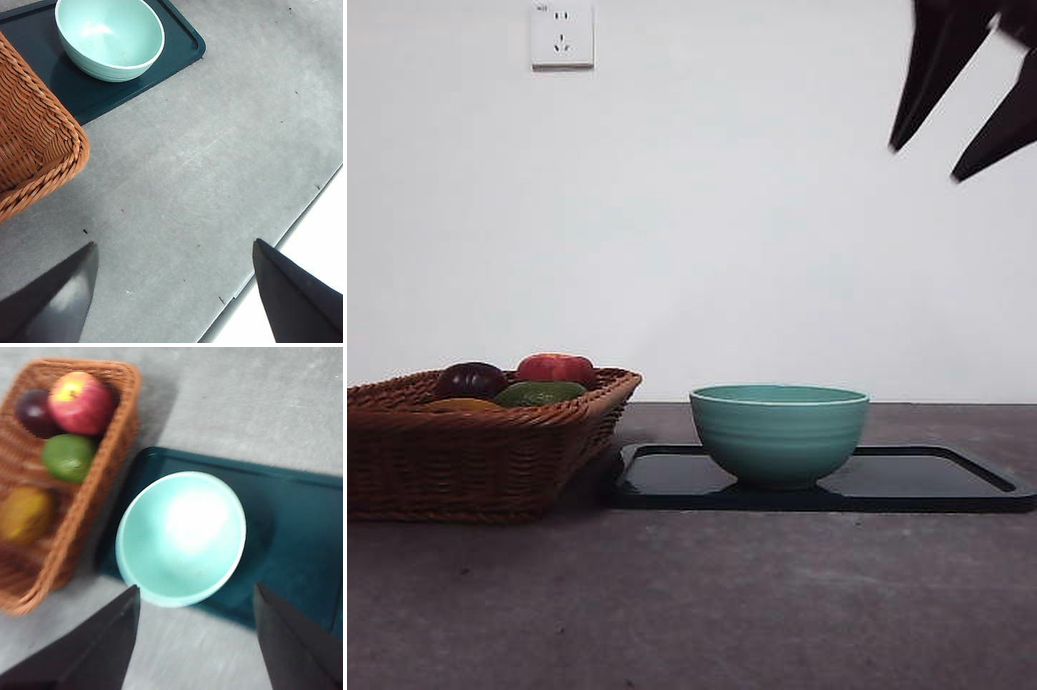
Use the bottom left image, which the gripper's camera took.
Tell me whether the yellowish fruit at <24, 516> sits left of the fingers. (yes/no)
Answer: yes
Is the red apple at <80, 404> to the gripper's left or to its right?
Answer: left
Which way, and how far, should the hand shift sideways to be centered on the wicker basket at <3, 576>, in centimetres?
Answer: 21.5 centimetres left
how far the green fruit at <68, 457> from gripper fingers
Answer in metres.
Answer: 0.287 metres
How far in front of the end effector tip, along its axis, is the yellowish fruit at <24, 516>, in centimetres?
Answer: 23.0 centimetres
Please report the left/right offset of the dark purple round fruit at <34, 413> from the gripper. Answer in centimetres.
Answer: 18.7 centimetres left
